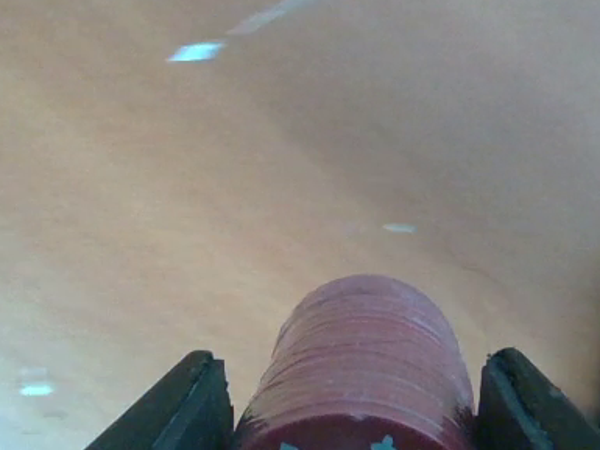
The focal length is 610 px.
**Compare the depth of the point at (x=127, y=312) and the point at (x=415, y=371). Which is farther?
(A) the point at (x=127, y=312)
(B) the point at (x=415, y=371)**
(A) the point at (x=127, y=312)

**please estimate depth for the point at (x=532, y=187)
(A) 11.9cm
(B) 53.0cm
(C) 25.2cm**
(C) 25.2cm

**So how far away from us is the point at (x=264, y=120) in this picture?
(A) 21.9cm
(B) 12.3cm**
(A) 21.9cm

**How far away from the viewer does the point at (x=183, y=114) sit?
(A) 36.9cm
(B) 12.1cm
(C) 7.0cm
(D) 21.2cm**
(D) 21.2cm

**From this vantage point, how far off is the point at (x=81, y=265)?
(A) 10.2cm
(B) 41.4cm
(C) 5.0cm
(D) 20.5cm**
(D) 20.5cm

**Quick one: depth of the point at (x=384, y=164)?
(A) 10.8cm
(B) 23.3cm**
(B) 23.3cm

